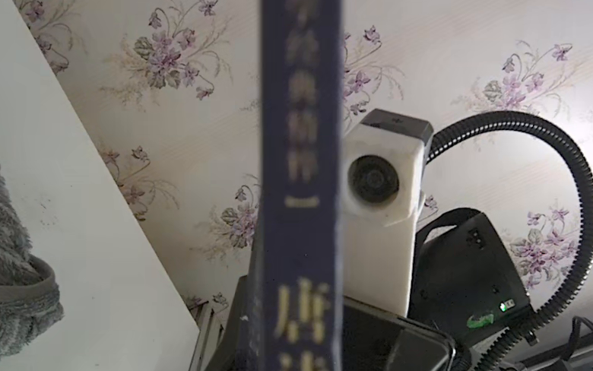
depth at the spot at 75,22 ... 67.8cm.
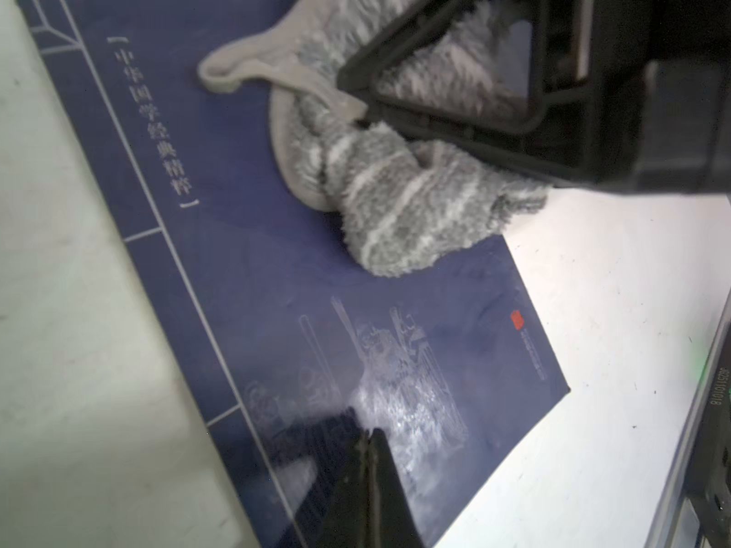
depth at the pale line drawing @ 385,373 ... 11.2cm.
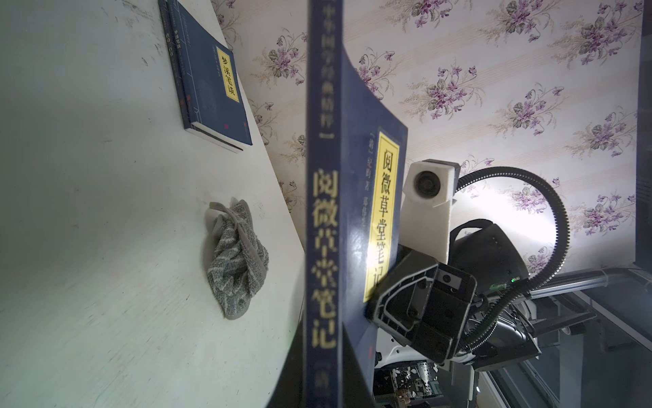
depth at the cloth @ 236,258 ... 29.8cm.
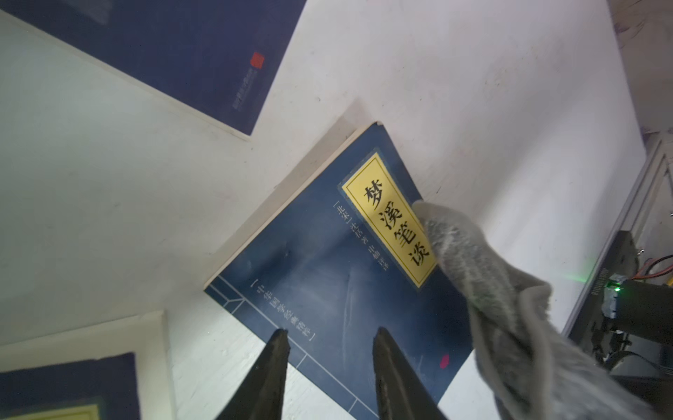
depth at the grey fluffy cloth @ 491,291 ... 14.1cm.
